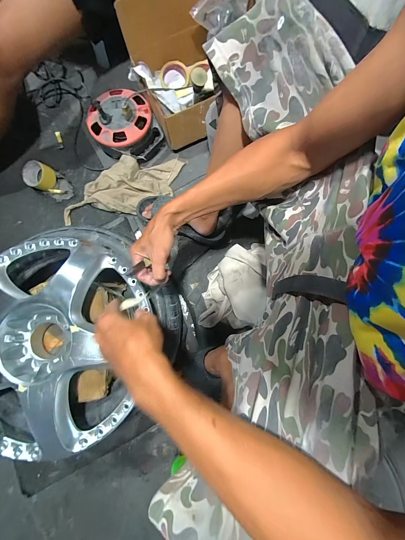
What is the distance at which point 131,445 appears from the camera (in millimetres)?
659

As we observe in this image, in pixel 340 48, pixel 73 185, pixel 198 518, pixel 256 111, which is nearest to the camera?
pixel 198 518

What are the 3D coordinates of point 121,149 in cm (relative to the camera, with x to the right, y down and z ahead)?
(-26.1, -38.7, 77.0)

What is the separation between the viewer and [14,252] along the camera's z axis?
52.7 cm

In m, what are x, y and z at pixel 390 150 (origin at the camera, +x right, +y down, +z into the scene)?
(0.187, -0.119, 0.236)

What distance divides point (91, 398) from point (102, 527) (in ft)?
1.40

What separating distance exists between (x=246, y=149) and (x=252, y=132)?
9.0cm

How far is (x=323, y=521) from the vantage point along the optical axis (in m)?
0.16

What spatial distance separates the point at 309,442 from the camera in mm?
230

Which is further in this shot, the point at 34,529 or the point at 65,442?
the point at 34,529

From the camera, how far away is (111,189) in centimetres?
75.0

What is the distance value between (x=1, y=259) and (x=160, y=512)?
561mm

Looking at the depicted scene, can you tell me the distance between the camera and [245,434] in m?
0.20

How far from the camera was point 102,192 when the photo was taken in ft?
2.47

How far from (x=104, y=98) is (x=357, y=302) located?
92.8cm

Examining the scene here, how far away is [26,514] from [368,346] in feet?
3.17

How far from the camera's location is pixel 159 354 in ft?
0.81

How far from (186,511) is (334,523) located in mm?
175

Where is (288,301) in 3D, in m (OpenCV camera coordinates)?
(0.113, 0.042, 0.306)

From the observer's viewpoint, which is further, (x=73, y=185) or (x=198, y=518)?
(x=73, y=185)

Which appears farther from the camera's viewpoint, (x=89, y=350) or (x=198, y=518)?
(x=89, y=350)

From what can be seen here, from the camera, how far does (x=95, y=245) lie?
58.9 centimetres

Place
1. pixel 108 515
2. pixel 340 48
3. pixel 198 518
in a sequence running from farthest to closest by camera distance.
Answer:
pixel 108 515
pixel 340 48
pixel 198 518
